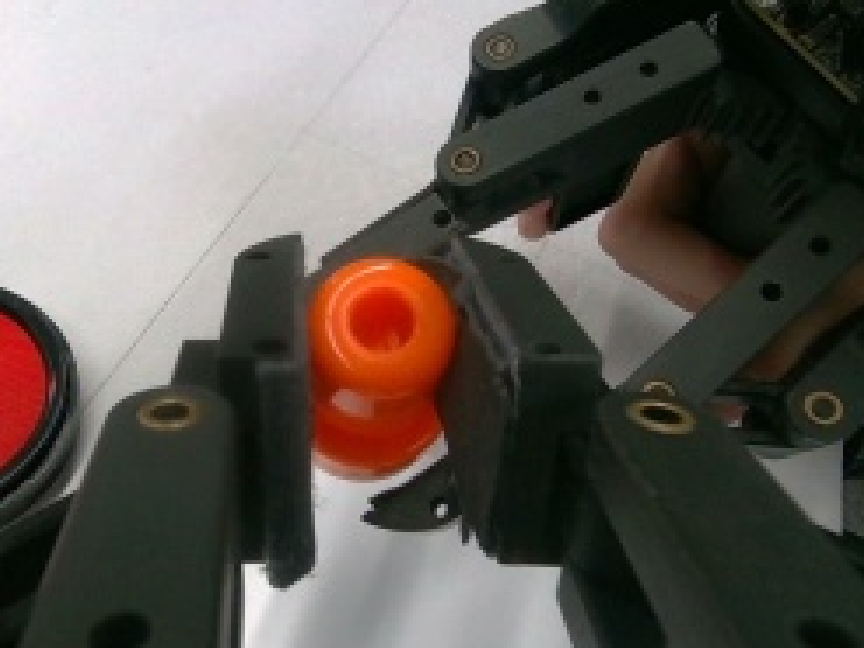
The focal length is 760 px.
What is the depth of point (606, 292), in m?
0.251
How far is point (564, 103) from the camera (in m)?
0.129
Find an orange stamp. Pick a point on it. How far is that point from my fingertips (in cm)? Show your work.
Where the fingertips would meet: at (355, 342), depth ≈ 10.8 cm
Orange stamp: at (379, 327), depth ≈ 10.4 cm
Ahead = object depth − fingertip depth = 10.4 − 10.8 = -0.4 cm
Right of the fingertips ≈ 0.3 cm
Down from the fingertips ≈ -0.2 cm
Total distance = √(ahead² + right² + down²) = √((-0.4)² + 0.3² + (-0.2)²) = 0.5 cm
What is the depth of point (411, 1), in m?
0.324
